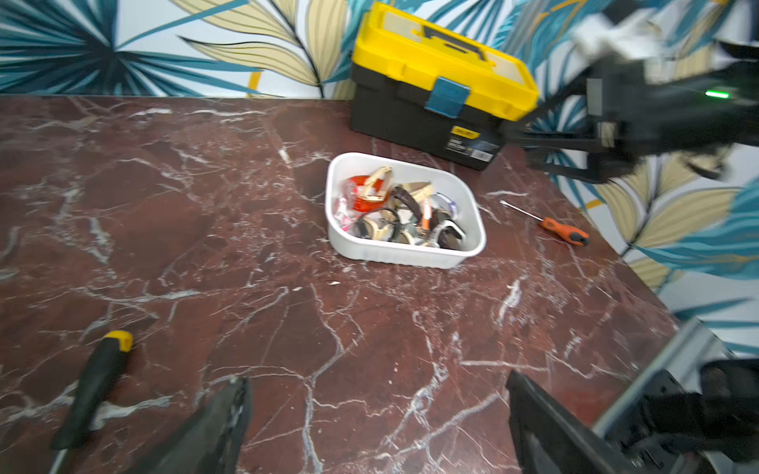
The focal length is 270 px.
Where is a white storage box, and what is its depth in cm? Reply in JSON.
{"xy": [349, 165], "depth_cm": 41.7}
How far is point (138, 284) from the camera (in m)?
0.30
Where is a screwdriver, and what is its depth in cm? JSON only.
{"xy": [106, 362], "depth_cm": 24.1}
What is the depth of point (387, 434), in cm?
29.2
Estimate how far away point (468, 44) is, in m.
0.52
